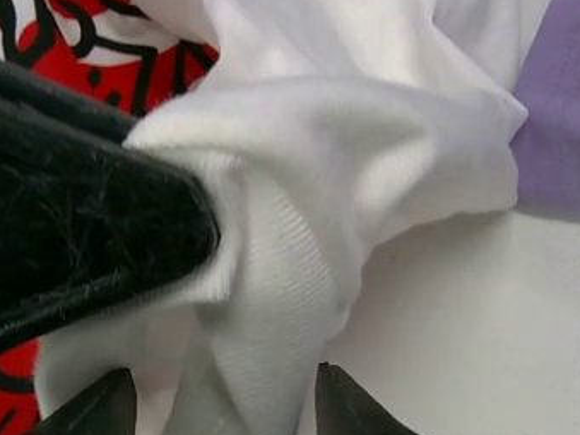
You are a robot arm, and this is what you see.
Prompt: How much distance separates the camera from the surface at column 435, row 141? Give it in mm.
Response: 137mm

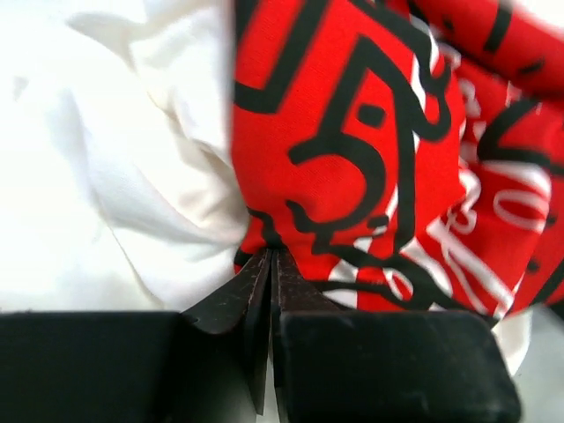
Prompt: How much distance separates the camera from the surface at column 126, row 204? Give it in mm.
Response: 147mm

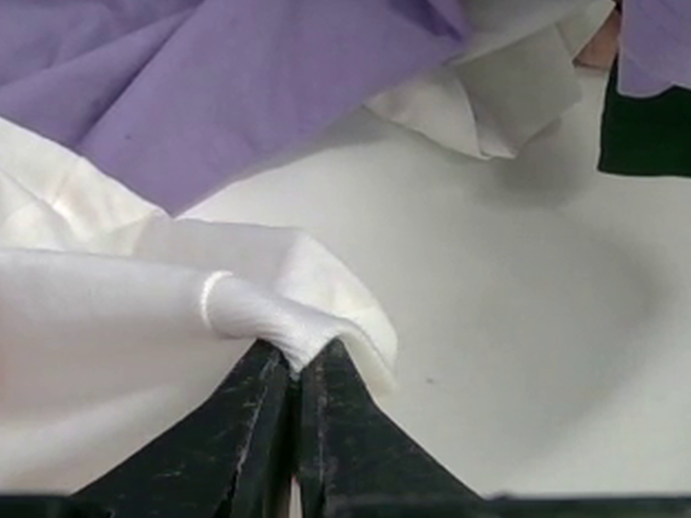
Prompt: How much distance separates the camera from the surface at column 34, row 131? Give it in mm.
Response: 305mm

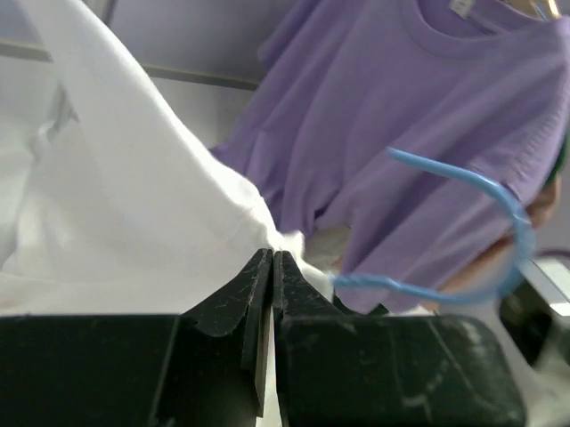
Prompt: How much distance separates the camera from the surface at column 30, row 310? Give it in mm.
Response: 304mm

